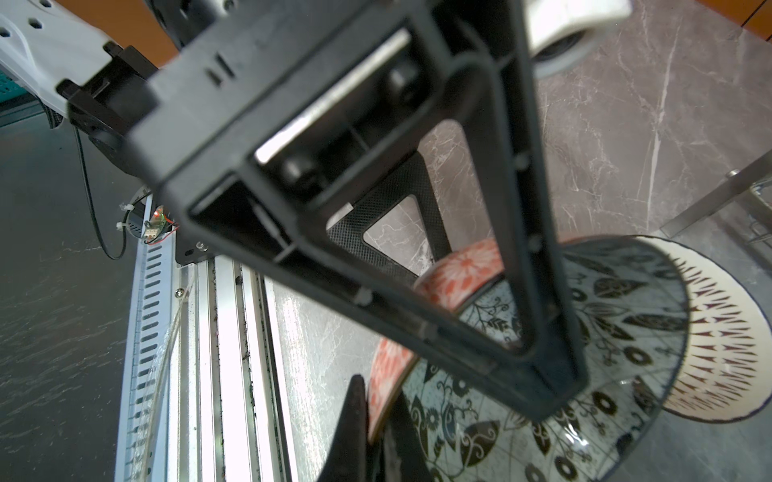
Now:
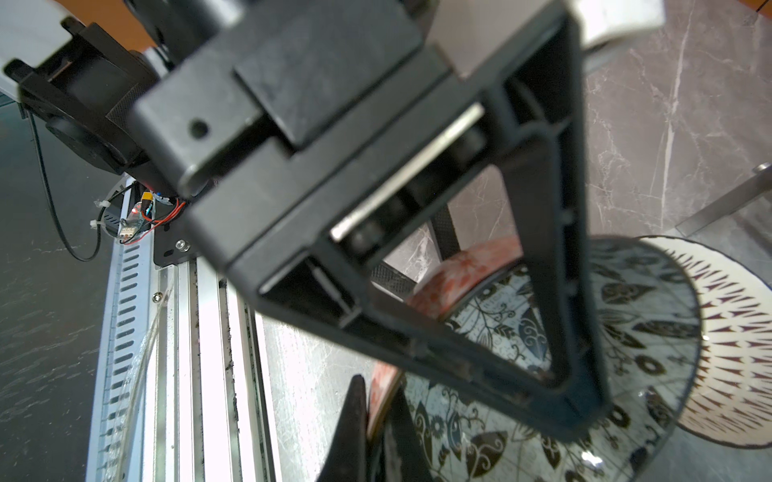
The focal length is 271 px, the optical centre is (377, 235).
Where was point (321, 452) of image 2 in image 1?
[331, 434]
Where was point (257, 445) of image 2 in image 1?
[271, 429]
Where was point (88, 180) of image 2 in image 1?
[113, 186]
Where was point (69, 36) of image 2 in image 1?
[109, 58]
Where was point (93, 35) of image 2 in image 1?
[129, 55]
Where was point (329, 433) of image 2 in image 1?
[338, 416]
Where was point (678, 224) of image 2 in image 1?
[663, 226]
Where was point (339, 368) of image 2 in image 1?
[347, 358]
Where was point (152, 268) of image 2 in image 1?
[174, 267]
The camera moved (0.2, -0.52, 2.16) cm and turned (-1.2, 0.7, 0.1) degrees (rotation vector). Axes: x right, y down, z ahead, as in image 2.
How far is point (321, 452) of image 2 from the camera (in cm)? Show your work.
Same point in image 1: (331, 434)
Lens distortion: small, but non-square pixels can throw off triangulation
Estimated depth ~ 20.8 cm
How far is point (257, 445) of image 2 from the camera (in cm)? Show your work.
Same point in image 1: (271, 429)
Lens distortion: small, but non-square pixels can throw off triangulation
Estimated depth ~ 21.6 cm
